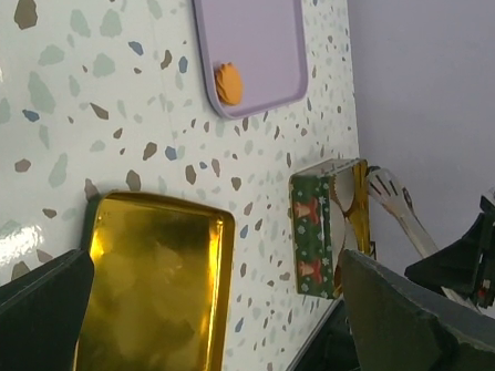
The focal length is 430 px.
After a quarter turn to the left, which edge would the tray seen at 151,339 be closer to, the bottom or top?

bottom

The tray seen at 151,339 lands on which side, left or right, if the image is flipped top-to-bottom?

left

